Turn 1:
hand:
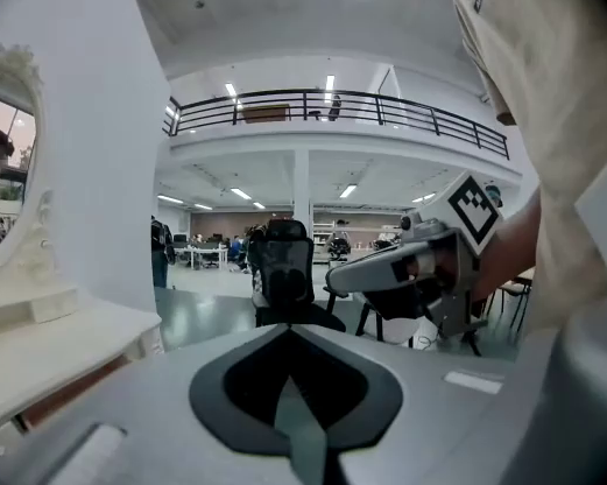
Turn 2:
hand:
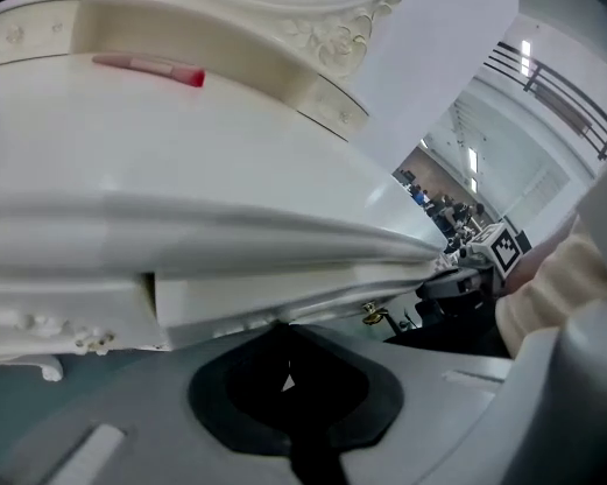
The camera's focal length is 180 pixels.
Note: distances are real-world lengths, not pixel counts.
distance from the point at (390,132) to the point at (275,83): 0.55 metres
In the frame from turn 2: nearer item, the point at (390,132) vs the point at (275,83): the point at (275,83)
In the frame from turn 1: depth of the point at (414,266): 0.16 metres
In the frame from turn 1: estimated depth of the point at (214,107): 2.69 metres
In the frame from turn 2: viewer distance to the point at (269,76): 0.22 metres
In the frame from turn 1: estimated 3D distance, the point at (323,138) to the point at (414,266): 3.00 metres
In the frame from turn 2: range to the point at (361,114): 0.31 metres
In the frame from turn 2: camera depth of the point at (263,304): 0.09 metres
